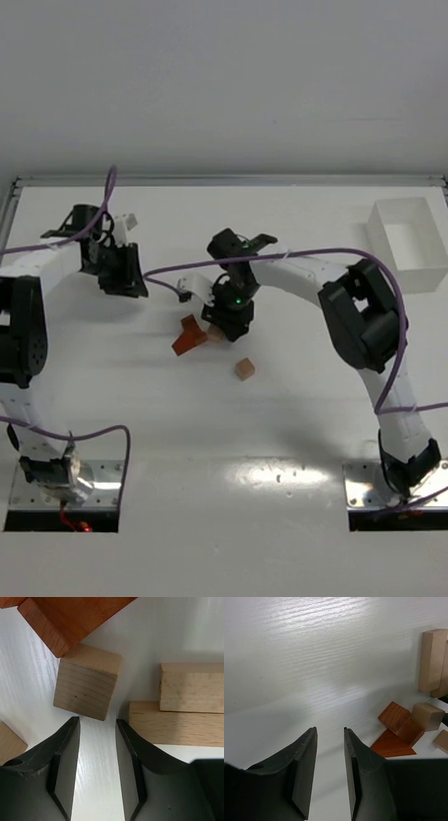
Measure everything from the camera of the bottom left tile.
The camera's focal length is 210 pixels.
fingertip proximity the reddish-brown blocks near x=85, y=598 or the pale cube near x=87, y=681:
pale cube
